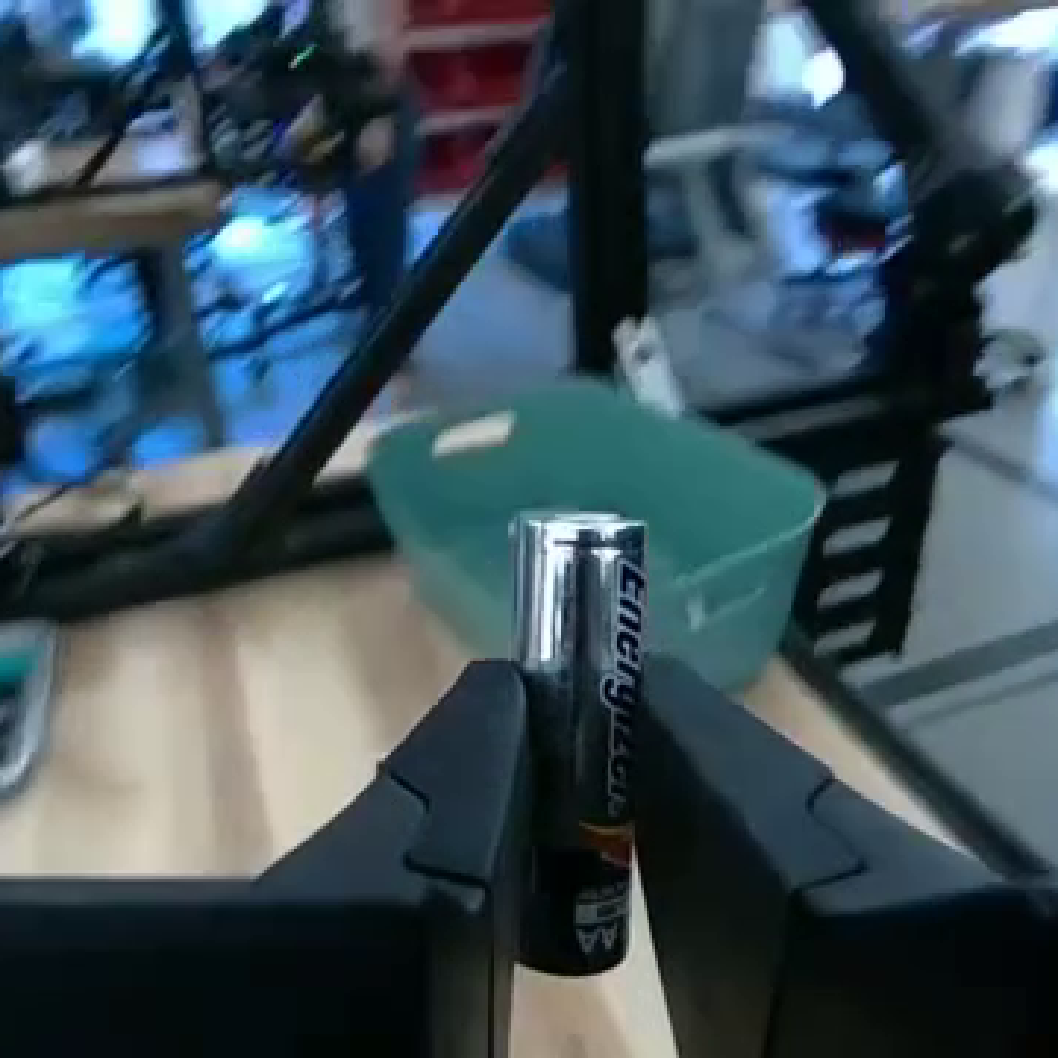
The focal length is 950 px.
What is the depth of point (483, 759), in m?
0.077
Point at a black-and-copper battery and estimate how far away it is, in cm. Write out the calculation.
Position in the image: (580, 548)
Edges: (578, 515), (578, 974)
Size in pixels = 974 − 515 = 459 px
Real size ≈ 4.7 cm
Distance from the camera = focal length × real size ÷ size in pixels = 950 × 4.7 ÷ 459 = 9.7 cm
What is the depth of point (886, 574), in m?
0.664
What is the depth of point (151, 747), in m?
0.411
